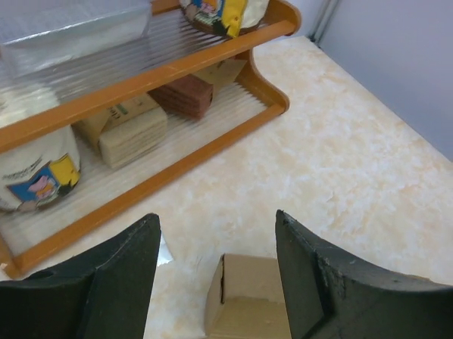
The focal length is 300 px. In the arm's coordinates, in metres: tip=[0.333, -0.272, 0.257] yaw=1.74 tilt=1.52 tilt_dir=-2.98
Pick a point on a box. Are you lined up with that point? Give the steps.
Box: at (34, 41)
Spot straight below the gripper: (184, 323)
Gap right in the image: about -0.176 m
Gap up in the image: about 0.208 m
Image right, in the arm's axes = (cos(yaw), sin(yaw)) = (cos(1.74), sin(1.74)) = (-0.168, 0.986)
Image up, in the arm's axes = (-sin(yaw), cos(yaw)) = (-0.986, -0.168)
Move = gap right * image right + gap up * image up = -0.176 * (-0.168, 0.986) + 0.208 * (-0.986, -0.168) = (-0.176, -0.208) m
New position = tip + move = (0.333, -0.272) + (-0.176, -0.208) = (0.157, -0.480) m
Length of the move = sqrt((-0.176)^2 + (-0.208)^2) = 0.272 m
Lined up (within 0.02 m)? 0.272 >= 0.02, so no
